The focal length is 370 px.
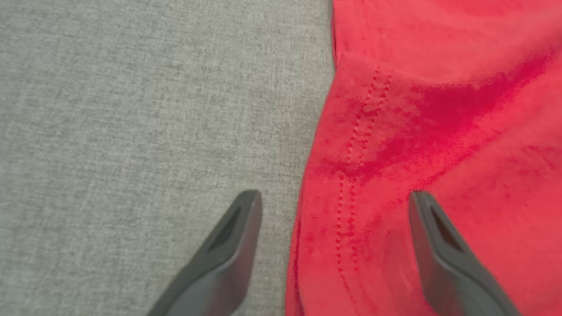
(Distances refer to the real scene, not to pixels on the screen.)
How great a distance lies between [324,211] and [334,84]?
0.042 meters

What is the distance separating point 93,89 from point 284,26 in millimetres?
83

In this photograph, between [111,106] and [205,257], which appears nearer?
[205,257]

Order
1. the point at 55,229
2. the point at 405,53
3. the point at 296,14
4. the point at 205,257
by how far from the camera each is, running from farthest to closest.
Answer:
the point at 296,14 > the point at 405,53 > the point at 55,229 > the point at 205,257

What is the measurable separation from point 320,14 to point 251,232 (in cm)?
12.8

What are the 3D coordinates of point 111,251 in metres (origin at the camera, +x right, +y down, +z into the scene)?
(-0.047, 0.026, 0.107)

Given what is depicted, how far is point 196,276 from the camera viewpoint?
0.249 ft

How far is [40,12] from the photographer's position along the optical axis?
159 millimetres

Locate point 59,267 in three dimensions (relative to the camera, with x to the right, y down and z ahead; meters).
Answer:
(-0.059, 0.030, 0.103)

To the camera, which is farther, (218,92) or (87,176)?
(218,92)

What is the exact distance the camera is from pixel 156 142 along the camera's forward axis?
0.419ft

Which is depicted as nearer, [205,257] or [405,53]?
[205,257]

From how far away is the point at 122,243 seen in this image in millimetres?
108

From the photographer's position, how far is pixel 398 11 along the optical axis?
7.08 inches

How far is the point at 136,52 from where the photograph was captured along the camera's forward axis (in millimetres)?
151

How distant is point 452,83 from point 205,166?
92 millimetres

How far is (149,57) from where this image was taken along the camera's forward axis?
0.493ft

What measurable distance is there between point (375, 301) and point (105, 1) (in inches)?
6.32

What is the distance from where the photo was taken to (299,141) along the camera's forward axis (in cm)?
13.4

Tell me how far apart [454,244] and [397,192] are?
0.141ft

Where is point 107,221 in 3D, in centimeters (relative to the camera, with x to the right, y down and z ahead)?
(-5.0, 1.9, 11.1)

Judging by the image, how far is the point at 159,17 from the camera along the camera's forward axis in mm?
165

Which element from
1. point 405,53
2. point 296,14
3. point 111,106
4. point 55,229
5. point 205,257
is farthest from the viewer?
point 296,14
